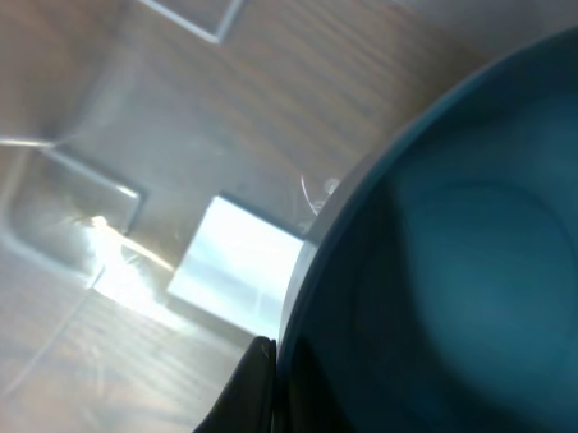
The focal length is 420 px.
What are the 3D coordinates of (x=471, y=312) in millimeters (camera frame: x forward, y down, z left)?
(157, 36, -68)

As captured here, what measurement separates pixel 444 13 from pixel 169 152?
17.4 centimetres

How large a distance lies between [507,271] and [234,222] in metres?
0.154

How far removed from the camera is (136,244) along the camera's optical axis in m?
0.261

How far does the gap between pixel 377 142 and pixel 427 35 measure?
0.210ft

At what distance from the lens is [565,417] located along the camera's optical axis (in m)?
0.161

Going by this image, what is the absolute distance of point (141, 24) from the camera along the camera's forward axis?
0.231m

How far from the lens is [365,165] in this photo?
0.248m

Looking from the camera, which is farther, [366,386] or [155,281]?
[155,281]

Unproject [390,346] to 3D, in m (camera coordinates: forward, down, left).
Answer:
(0.149, 0.047, -0.036)

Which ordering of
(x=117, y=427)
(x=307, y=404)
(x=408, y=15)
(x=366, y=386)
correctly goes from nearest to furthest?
(x=307, y=404) → (x=366, y=386) → (x=408, y=15) → (x=117, y=427)

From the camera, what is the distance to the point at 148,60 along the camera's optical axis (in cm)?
23.6

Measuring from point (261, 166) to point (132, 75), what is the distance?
91 mm

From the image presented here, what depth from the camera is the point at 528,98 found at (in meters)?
0.135

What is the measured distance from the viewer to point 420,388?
0.503ft

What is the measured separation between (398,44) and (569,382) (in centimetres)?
18.2

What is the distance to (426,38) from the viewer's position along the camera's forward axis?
233 millimetres

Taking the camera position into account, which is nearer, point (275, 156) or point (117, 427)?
point (275, 156)

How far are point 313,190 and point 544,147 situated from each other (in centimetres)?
13.0

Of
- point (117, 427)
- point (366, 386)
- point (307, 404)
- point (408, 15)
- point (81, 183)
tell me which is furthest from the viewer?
point (117, 427)

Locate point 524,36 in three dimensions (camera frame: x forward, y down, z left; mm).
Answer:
(232, -99, -130)

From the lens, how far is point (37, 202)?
0.256 m

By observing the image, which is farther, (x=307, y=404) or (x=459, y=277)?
(x=459, y=277)
